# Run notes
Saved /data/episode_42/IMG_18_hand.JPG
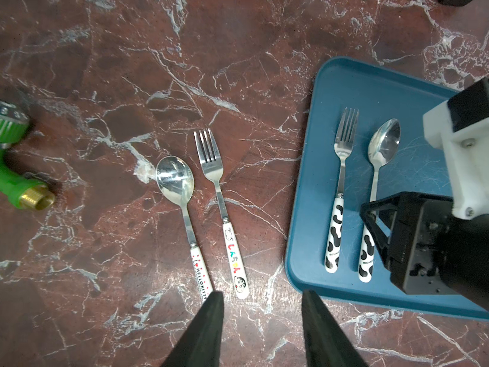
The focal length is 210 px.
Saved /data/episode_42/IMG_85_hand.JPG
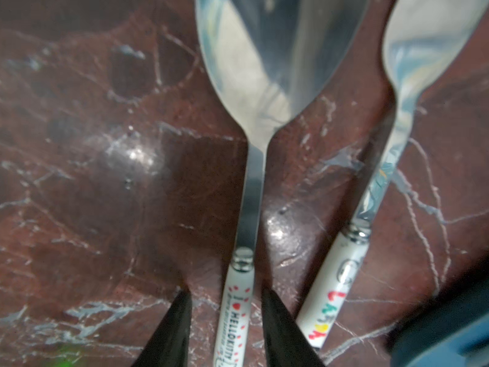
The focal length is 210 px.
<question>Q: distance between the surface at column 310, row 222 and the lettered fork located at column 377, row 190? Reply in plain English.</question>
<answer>That's roughly 2.4 centimetres.</answer>
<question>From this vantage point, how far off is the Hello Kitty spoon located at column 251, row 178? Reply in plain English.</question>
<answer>Approximately 6.5 centimetres.</answer>
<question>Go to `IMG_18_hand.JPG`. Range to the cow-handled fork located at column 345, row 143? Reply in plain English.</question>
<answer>The camera is 24.1 centimetres from the cow-handled fork located at column 345, row 143.</answer>
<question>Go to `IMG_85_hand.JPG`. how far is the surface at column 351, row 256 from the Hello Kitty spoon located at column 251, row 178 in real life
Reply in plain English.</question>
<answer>Best guess: 4.7 centimetres.</answer>
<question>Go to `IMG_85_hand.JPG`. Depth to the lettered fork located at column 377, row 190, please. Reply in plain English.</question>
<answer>Approximately 7.1 centimetres.</answer>
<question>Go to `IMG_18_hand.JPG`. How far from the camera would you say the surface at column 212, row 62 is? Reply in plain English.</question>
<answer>Around 24.3 centimetres.</answer>
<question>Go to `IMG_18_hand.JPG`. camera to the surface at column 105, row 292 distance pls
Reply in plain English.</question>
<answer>Somewhere near 23.2 centimetres.</answer>
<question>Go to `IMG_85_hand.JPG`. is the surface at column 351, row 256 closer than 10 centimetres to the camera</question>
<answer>yes</answer>
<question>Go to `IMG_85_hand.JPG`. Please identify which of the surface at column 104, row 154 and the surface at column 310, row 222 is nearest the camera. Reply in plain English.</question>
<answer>Should be the surface at column 104, row 154.</answer>
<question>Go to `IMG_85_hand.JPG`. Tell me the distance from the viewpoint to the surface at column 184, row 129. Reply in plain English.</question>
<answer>About 6.0 centimetres from the camera.</answer>
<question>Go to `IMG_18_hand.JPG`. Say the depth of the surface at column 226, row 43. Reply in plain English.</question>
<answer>Close to 24.4 centimetres.</answer>
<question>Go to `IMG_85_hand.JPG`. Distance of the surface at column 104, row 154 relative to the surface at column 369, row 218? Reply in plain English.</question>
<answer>9.0 centimetres or so.</answer>
